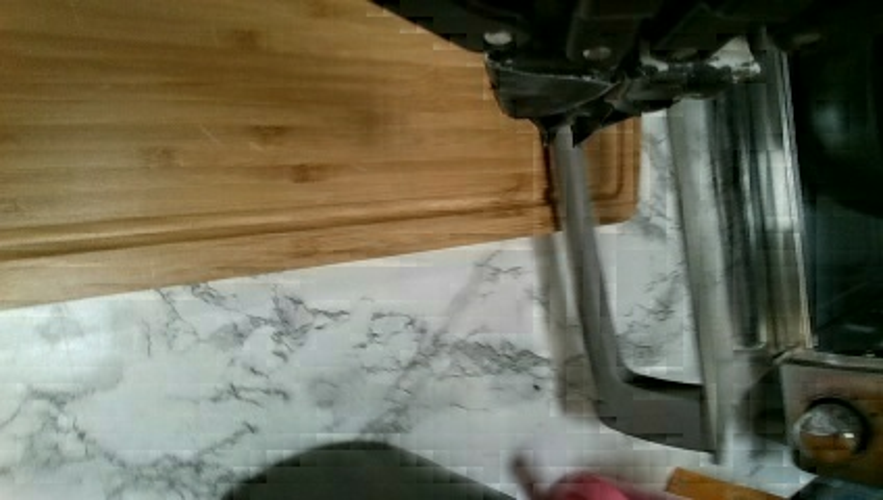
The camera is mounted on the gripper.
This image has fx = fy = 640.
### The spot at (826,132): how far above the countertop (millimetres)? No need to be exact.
It's 69 mm up.

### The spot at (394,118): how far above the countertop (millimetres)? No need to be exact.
Its height is 17 mm.

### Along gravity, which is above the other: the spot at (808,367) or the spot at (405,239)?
It's the spot at (808,367).

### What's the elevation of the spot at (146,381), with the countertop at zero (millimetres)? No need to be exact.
Its height is 0 mm.

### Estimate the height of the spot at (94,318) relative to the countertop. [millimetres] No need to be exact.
It's 0 mm up.

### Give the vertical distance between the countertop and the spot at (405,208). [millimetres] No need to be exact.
Its height is 17 mm.

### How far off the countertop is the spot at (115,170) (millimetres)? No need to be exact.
It's 16 mm up.

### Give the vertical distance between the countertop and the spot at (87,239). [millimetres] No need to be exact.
It's 16 mm up.

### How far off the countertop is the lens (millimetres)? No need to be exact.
It's 254 mm up.

